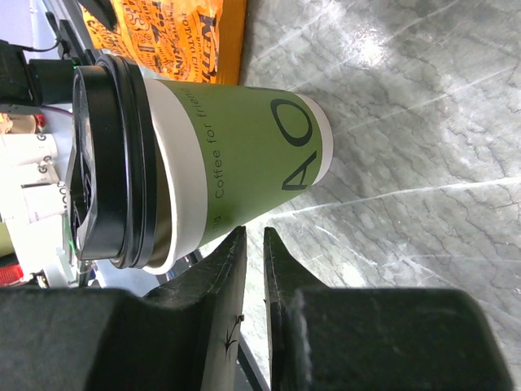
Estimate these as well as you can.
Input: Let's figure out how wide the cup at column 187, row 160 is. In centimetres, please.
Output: 10.8 cm.
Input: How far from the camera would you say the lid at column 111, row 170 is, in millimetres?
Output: 102 mm.
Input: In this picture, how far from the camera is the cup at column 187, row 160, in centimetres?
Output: 11.1 cm.
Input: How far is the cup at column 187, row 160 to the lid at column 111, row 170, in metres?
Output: 0.025 m.
